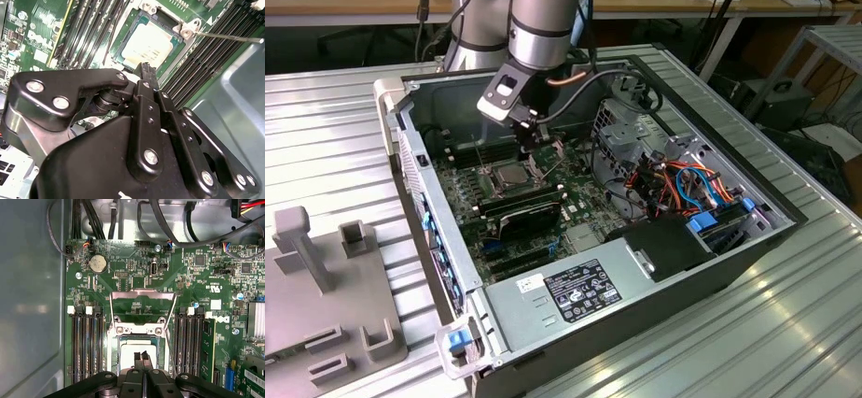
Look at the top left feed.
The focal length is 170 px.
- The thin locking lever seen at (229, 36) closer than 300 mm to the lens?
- yes
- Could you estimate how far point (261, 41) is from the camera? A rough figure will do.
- 104 mm, roughly.
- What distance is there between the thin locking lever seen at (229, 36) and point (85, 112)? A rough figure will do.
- My estimate is 118 mm.
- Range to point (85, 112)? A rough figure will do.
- I'd estimate 104 mm.
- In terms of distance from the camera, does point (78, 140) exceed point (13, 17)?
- no
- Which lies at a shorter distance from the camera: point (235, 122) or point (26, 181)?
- Going with point (235, 122).
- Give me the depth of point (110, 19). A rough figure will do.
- Its depth is about 166 mm.
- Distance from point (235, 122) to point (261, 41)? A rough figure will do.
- I get 80 mm.
